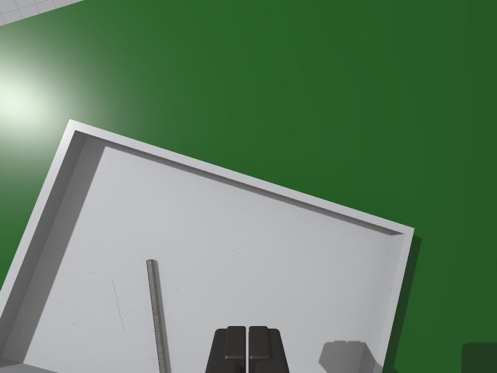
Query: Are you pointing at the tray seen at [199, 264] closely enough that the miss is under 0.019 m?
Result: No.
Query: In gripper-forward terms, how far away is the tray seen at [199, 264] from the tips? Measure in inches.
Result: 2.8 in.
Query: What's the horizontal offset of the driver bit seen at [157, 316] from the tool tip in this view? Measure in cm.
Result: Left by 5.6 cm.
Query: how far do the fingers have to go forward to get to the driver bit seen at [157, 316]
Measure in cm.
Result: 5.6 cm.
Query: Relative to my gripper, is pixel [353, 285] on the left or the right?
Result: Right.
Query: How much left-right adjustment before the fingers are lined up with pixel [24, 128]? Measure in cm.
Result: Left by 14.7 cm.
